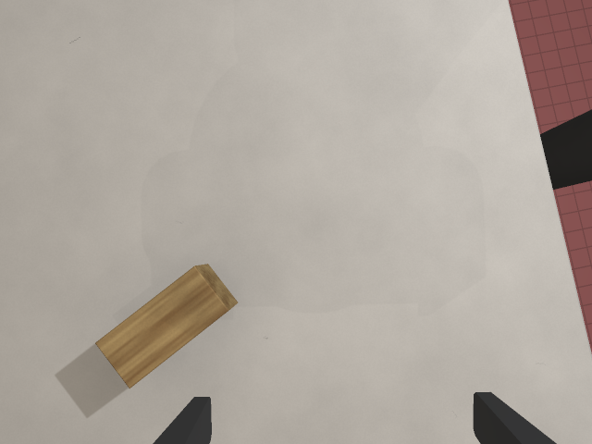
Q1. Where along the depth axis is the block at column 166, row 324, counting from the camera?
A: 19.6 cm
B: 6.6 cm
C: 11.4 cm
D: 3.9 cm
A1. A

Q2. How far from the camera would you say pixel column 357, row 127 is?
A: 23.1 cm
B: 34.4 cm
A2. A

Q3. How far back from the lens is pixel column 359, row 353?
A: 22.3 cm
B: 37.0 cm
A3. A

